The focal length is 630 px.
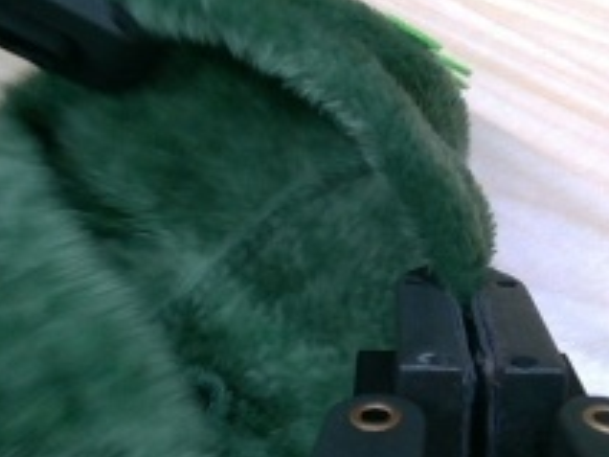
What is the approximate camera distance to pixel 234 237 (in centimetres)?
12.1

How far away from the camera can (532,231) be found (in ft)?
0.514

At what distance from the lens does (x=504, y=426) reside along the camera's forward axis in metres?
0.070

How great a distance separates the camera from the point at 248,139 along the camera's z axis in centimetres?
11.7

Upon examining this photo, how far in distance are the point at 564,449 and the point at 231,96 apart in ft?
0.274

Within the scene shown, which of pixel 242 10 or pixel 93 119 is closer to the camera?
pixel 242 10

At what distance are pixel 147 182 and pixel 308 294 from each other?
4.2 centimetres

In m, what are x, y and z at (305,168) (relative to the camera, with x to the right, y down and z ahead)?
(0.001, -0.010, 0.110)

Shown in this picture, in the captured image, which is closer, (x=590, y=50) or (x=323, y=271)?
(x=323, y=271)

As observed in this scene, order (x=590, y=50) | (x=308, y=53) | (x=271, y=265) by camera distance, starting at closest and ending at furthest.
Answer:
1. (x=308, y=53)
2. (x=271, y=265)
3. (x=590, y=50)

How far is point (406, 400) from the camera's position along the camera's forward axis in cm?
6.9

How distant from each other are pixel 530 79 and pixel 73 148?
0.412ft

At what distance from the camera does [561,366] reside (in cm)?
6.9

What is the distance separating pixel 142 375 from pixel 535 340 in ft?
0.239

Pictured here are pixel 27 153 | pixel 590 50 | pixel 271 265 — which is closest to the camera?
pixel 271 265

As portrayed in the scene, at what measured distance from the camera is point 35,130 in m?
0.142

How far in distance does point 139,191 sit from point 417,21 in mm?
115

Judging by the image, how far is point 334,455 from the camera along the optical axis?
61 millimetres

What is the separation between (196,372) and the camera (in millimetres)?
120

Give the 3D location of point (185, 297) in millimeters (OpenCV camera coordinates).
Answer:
(-22, 14, 124)

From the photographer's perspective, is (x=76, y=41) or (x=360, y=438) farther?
(x=76, y=41)

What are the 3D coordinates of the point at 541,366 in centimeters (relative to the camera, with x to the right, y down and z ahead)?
(2.8, 1.6, 6.9)

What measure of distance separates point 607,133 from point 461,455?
0.128 m
